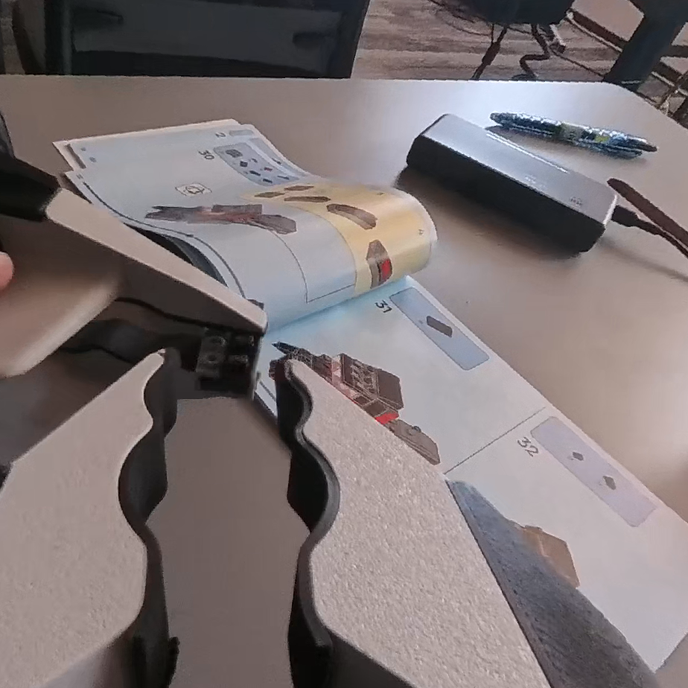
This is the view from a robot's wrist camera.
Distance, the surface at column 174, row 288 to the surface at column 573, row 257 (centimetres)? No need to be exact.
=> It's about 32 centimetres.
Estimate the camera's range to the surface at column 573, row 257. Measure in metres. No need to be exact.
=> It's 0.41 metres away.
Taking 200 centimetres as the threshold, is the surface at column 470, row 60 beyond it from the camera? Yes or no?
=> yes
